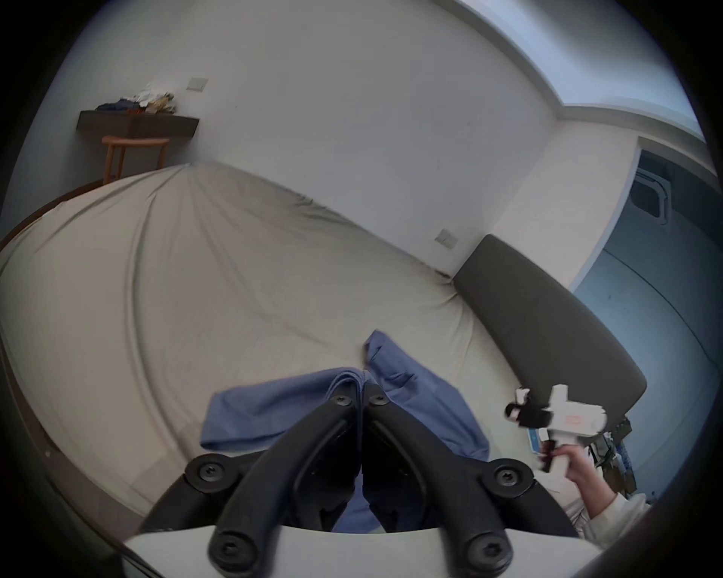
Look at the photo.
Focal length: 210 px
Question: Is pixel (259, 240) in front of pixel (485, 174), as seen from the camera? (yes/no)
Answer: yes

Question: Which is nearer to the camera, would you say: pixel (447, 284) or pixel (309, 337)? Tell me briefly.
Answer: Closer: pixel (309, 337)

Question: Looking at this photo, what's the depth of pixel (350, 218)? Answer in inches. Tell me briefly.
Answer: Roughly 54.0 in from the viewpoint.

Question: What's the length of the vector from pixel (259, 240) to pixel (485, 174)? Answer in inches. Tell me briefly.
Answer: About 59.6 in apart.

Question: the depth at pixel (221, 257)? Answer in inches. Answer in a sentence.
Answer: It's 18.0 in away.

Question: Depth of pixel (450, 129) from the viewer? Answer in inches. Tell me briefly.
Answer: Depth: 41.9 in.

Question: I'd like to know the distance between pixel (450, 129) and pixel (447, 284). Answer in inches. Tell me briefly.
Answer: About 42.7 in.

